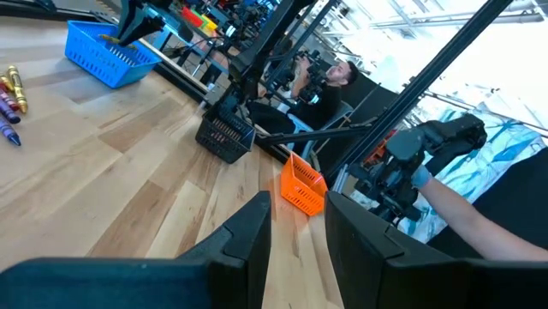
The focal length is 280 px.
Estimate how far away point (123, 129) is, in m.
0.412
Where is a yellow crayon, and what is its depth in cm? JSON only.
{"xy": [18, 98], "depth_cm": 31.5}
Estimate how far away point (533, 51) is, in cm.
269.8
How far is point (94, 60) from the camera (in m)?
0.448
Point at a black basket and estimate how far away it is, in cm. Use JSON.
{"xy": [225, 134], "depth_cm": 52.6}
